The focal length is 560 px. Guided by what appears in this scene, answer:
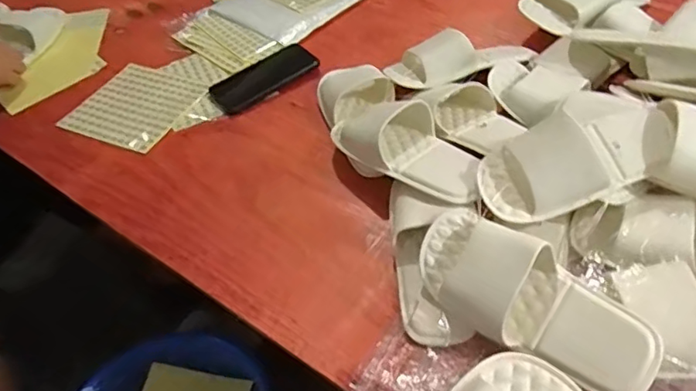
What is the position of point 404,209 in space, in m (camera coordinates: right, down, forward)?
(0.065, 0.016, 0.621)

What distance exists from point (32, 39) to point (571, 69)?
0.881 metres

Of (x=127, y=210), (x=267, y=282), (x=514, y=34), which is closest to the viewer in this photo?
(x=267, y=282)

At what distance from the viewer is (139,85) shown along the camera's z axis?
875mm

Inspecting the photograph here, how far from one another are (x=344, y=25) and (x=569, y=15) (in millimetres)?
368

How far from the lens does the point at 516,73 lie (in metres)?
0.743

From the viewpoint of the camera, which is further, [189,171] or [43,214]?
[43,214]

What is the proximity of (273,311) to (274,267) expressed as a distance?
58 millimetres

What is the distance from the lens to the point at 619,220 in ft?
1.890

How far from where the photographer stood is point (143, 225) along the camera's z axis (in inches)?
27.30

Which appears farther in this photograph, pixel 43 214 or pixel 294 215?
pixel 43 214

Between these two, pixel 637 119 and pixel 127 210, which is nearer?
pixel 637 119

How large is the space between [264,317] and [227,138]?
274 millimetres

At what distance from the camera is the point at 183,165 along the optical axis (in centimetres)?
75.6

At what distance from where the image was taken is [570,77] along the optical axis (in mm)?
713

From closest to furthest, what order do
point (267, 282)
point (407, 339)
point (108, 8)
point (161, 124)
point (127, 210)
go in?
point (407, 339), point (267, 282), point (127, 210), point (161, 124), point (108, 8)

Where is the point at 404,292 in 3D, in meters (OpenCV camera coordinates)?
(0.059, 0.100, 0.581)

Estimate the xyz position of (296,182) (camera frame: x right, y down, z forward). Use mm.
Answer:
(-63, -17, 710)

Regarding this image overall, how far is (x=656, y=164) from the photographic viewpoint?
56.3 centimetres

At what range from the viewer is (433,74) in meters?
0.742

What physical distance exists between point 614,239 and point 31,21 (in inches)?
39.73

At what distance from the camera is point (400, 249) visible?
61.4 centimetres

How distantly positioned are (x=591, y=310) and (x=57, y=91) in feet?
2.683
